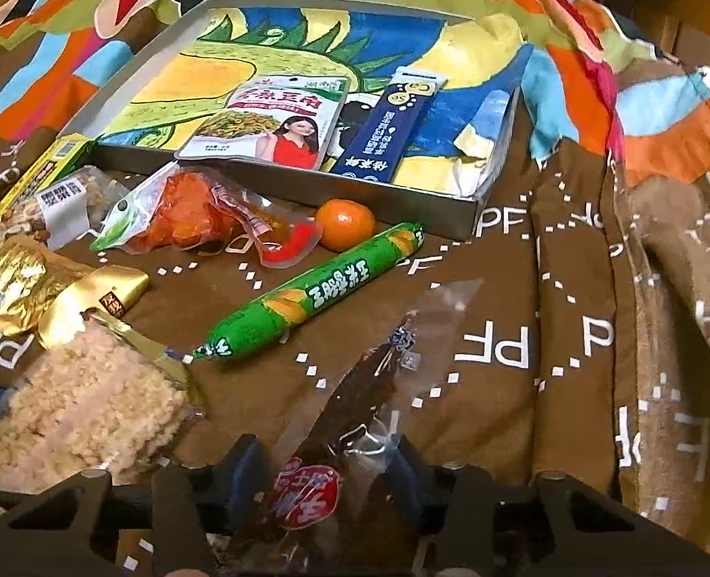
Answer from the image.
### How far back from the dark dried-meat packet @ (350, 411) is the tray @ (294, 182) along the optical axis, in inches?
Around 5 inches deeper.

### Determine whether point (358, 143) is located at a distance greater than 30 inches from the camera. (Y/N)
N

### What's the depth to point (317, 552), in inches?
Depth: 5 inches.

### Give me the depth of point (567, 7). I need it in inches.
Close to 16 inches.

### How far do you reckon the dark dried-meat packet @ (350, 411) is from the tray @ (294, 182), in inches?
Best guess: 6 inches.

